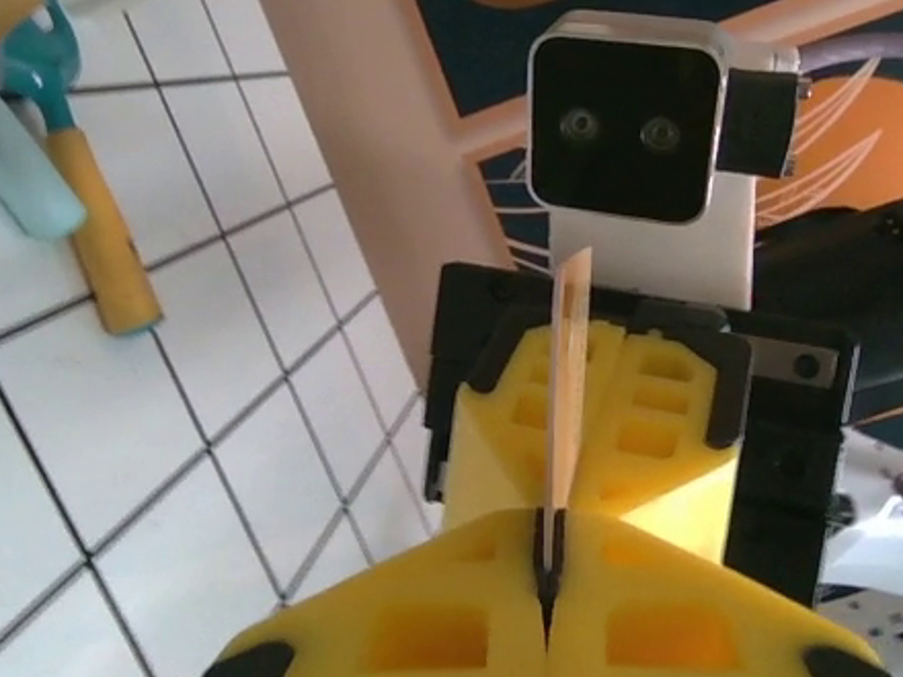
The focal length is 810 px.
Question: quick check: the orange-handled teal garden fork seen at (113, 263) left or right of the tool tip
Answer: Left.

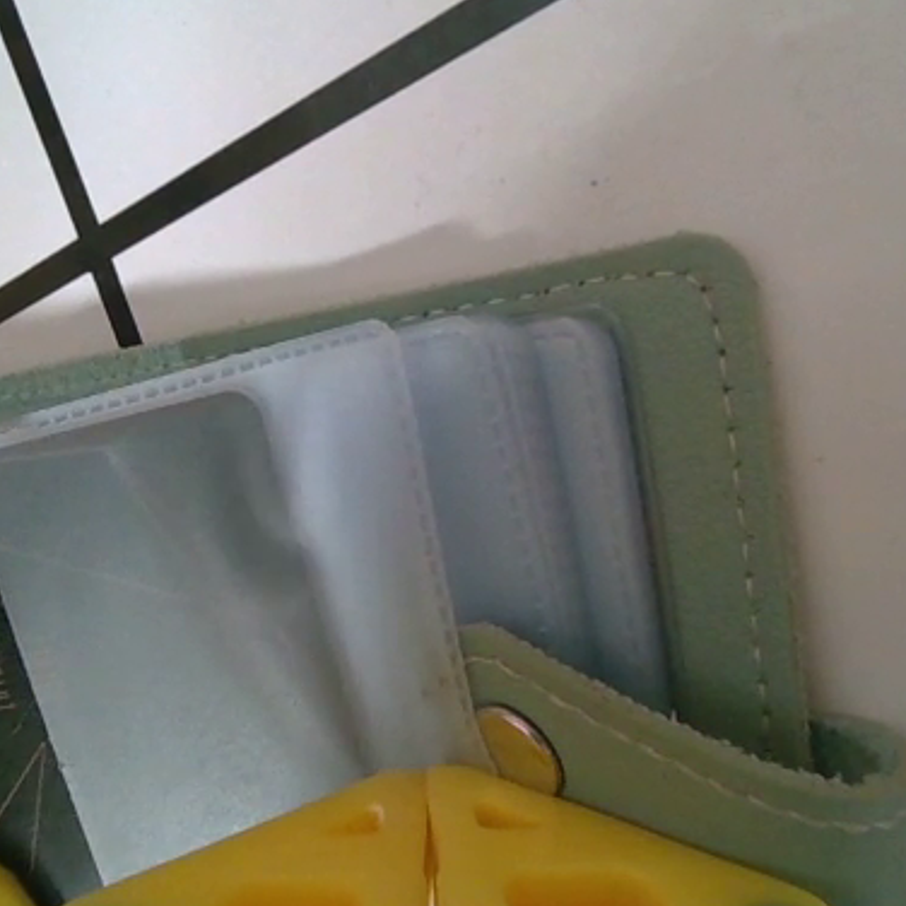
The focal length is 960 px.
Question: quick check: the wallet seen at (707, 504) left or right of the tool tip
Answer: Right.

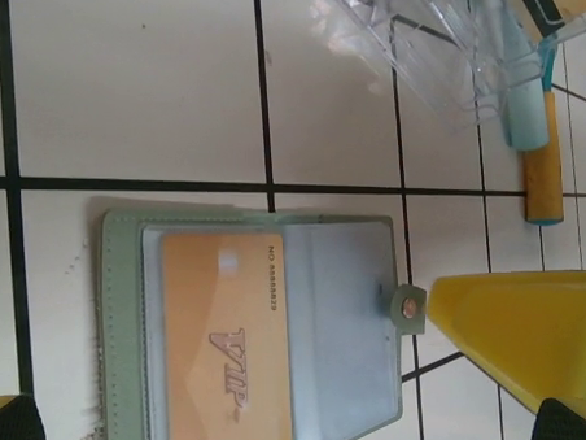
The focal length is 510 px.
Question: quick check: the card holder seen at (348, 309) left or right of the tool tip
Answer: Right.

